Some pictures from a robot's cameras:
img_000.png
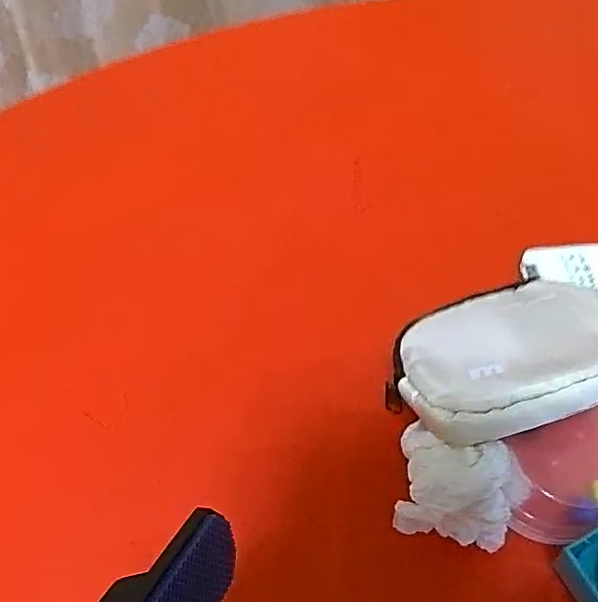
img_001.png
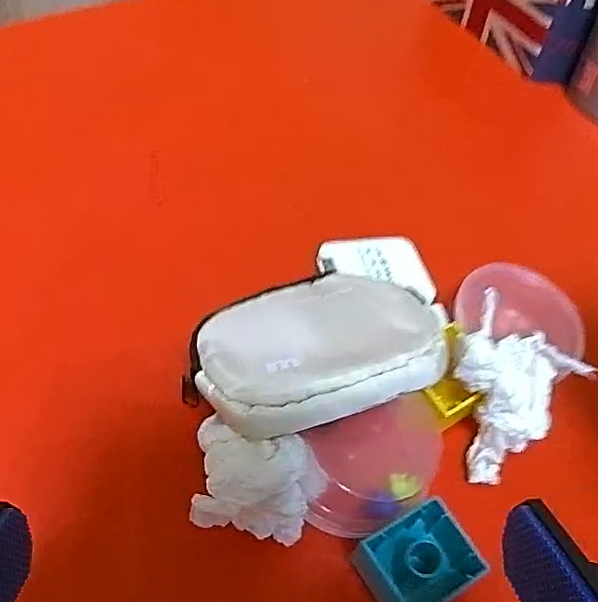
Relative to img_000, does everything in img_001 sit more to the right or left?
Left
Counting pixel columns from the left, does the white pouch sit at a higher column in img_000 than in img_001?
Yes
